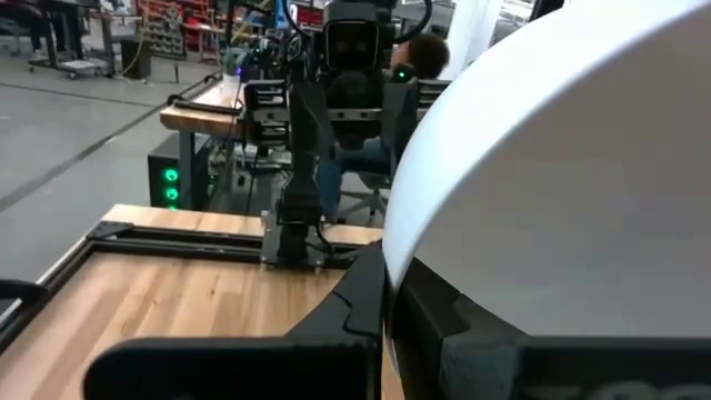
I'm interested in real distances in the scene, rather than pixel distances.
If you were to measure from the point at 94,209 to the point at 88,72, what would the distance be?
12.889 feet

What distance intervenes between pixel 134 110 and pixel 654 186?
526.4 centimetres

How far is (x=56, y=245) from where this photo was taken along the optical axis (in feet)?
6.58

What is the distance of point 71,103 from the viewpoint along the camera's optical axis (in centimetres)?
417.0

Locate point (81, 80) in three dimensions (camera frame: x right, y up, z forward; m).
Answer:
(-3.944, 1.748, 5.077)

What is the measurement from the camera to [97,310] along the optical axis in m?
0.55

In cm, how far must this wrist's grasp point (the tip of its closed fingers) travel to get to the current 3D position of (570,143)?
6.9

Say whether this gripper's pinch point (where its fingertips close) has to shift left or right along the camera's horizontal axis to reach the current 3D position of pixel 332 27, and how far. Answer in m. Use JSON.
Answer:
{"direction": "left", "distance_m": 0.030}

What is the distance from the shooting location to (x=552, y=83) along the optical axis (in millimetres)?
65

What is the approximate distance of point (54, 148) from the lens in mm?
3063

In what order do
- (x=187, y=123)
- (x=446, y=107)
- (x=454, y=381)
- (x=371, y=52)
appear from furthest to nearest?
(x=187, y=123), (x=371, y=52), (x=446, y=107), (x=454, y=381)

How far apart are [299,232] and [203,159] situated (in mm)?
1581

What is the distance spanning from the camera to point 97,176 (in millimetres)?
2793

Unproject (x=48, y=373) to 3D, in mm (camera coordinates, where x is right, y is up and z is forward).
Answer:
(-394, -217, 453)

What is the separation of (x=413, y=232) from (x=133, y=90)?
20.013 feet

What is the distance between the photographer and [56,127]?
348.4 cm

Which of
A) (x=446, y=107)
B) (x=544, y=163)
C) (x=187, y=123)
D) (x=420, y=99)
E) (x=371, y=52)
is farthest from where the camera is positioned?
(x=187, y=123)

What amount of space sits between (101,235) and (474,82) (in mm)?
802

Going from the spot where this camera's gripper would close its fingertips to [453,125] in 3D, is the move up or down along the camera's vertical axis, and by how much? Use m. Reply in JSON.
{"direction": "up", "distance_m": 0.037}

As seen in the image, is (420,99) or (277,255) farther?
(277,255)

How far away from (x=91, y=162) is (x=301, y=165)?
3.14m

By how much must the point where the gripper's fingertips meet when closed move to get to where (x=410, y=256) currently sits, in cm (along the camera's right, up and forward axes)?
(0.2, 0.7, -2.9)

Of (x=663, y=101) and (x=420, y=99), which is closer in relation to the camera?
(x=663, y=101)

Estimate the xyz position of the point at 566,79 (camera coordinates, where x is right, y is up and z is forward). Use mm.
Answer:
(37, 22, 63)

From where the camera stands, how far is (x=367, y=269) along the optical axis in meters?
0.09

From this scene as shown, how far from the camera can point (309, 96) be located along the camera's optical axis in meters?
0.28
